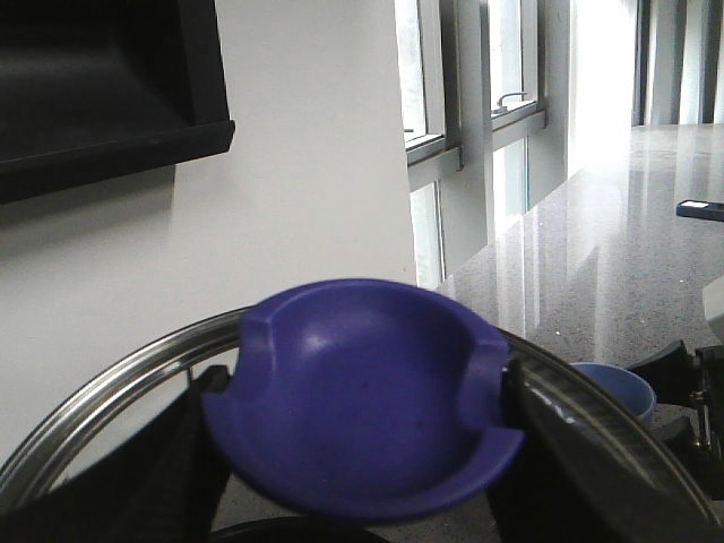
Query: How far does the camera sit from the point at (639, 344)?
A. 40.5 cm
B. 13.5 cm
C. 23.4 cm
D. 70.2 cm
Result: D
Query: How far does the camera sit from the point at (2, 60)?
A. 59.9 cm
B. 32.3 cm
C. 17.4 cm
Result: B
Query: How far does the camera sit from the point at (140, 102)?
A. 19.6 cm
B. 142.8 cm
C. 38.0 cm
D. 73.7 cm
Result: C
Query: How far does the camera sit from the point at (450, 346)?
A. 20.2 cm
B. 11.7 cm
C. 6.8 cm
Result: B
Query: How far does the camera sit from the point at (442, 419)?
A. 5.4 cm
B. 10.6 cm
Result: B
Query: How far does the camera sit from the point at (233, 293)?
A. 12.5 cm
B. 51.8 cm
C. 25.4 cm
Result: B
